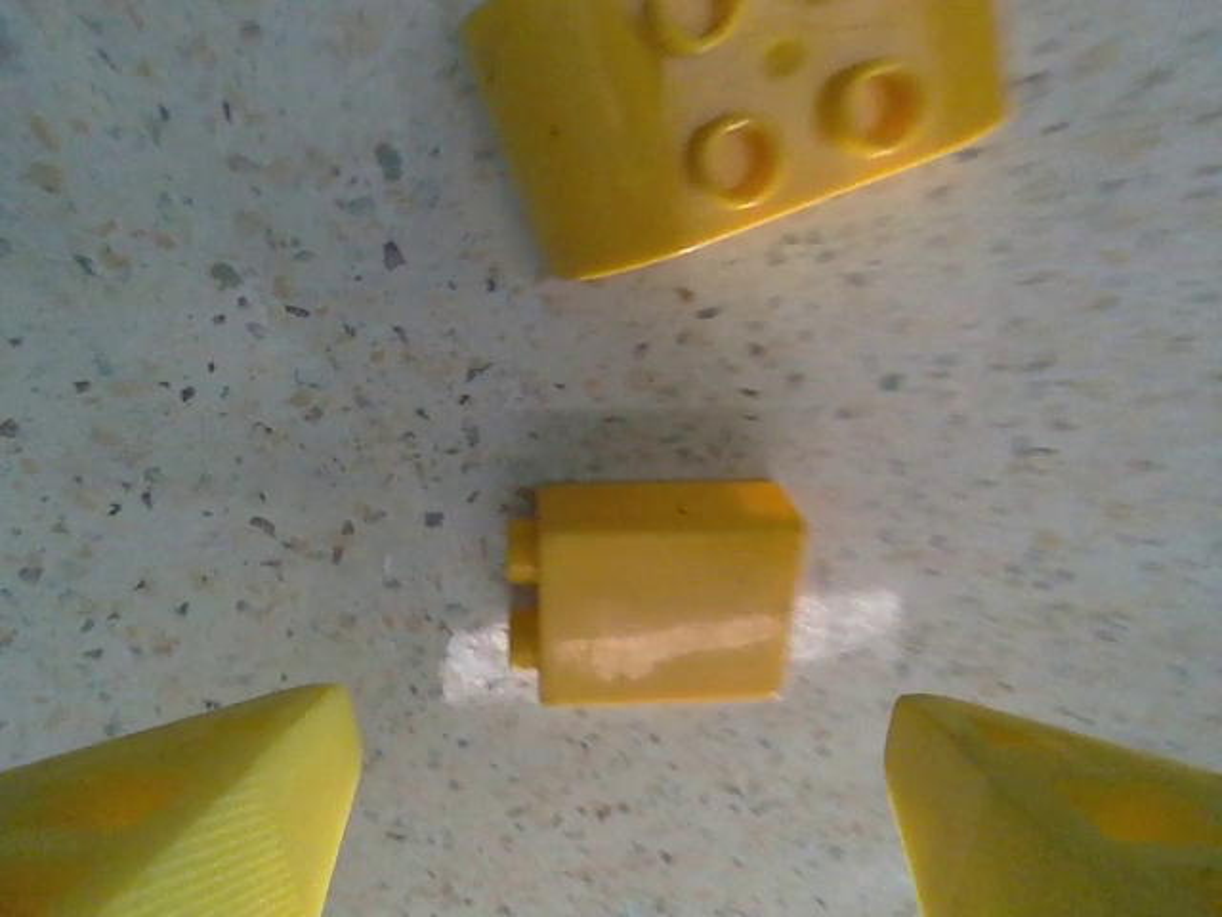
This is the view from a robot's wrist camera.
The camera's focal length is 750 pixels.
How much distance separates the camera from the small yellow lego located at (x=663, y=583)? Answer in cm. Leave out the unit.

10.6

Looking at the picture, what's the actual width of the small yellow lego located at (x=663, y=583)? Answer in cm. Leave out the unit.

3.7

